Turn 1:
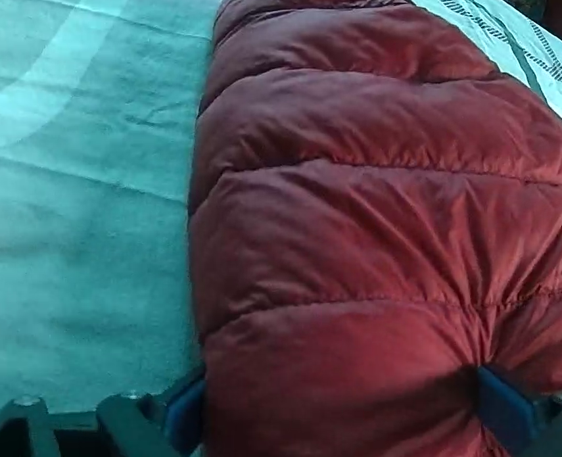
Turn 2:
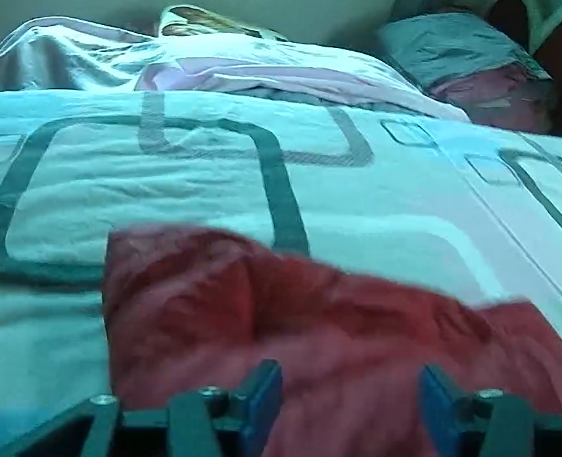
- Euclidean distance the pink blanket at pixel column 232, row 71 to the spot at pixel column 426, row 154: 306 mm
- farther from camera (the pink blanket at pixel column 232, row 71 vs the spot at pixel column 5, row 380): the pink blanket at pixel column 232, row 71
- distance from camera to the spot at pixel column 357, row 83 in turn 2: 733 mm
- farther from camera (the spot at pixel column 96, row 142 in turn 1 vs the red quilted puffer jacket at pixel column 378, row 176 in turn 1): the spot at pixel column 96, row 142 in turn 1
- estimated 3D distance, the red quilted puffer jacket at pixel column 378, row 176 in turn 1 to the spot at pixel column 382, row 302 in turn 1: 35 mm
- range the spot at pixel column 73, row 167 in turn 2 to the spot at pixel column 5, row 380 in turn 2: 208 mm
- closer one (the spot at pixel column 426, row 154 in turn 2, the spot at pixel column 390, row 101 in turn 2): the spot at pixel column 426, row 154 in turn 2
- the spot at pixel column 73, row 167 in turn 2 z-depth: 378 mm
